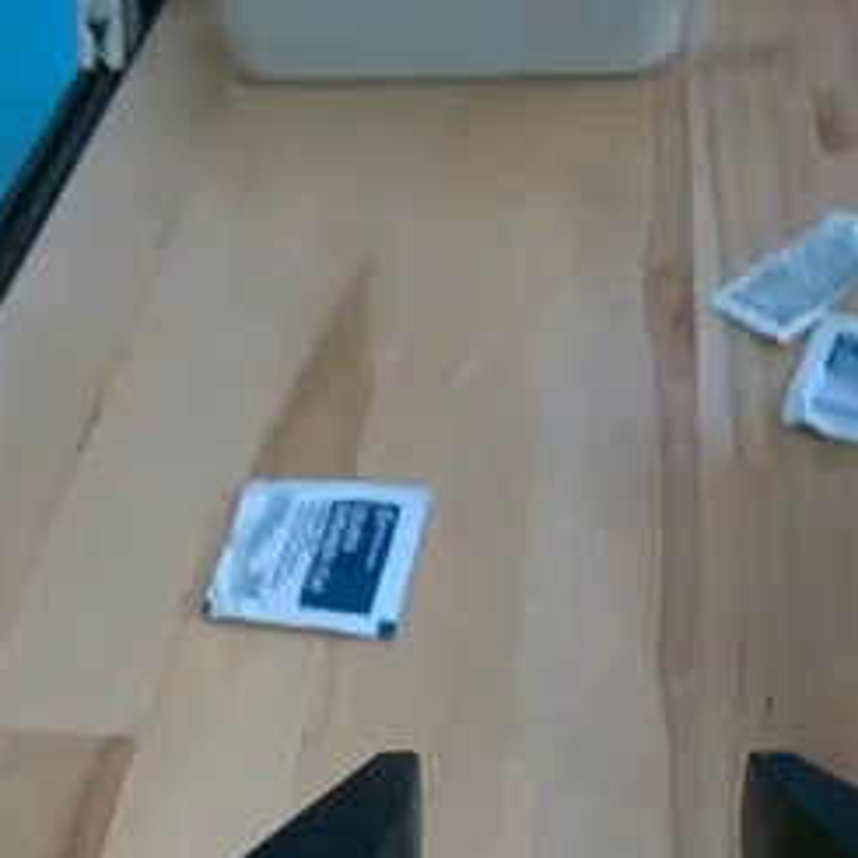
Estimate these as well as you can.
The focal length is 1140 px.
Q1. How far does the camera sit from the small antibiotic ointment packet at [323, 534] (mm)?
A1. Maybe 300 millimeters.

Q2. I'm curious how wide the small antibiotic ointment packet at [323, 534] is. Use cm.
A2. Close to 5.0 centimeters.

